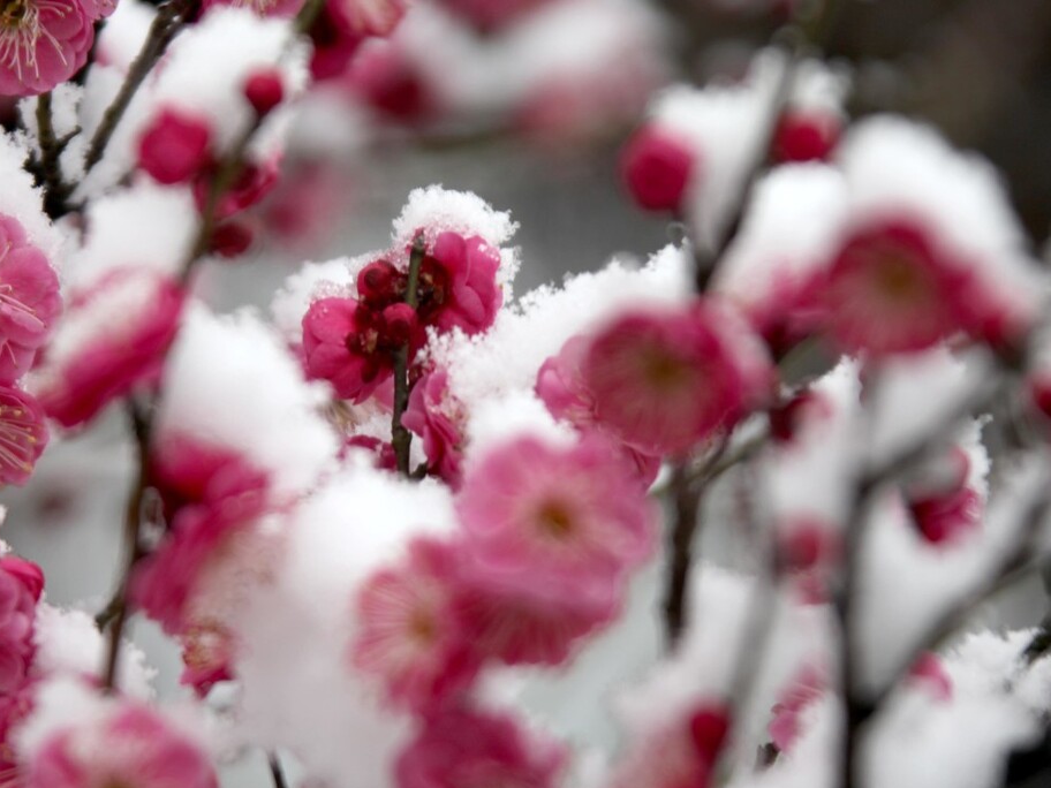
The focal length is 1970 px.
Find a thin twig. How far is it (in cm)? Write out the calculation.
Location: (133, 545)
Endpoints: (108, 689), (146, 407)
Size in pixels = √((146 - 108)² + (689 - 407)²) = 285 px
Actual size ≈ 3.4 cm
Distance = focal length × actual size / size in pixels = 1970 × 3.4 / 285 = 23.5 cm
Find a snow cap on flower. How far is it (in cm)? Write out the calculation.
Location: (244, 399)
Endpoints: (179, 336), (324, 470)
Size in pixels = √((324 - 179)² + (470 - 336)²) = 197 px
Actual size ≈ 2.5 cm
Distance = focal length × actual size / size in pixels = 1970 × 2.5 / 197 = 25.0 cm
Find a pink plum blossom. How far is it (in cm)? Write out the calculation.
Location: (664, 379)
Endpoints: (559, 373), (763, 379)
Size in pixels = √((763 - 559)² + (379 - 373)²) = 204 px
Actual size ≈ 2.4 cm
Distance = focal length × actual size / size in pixels = 1970 × 2.4 / 204 = 23.2 cm
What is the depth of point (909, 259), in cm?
21.8
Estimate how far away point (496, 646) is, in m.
0.222
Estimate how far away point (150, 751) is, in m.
0.226
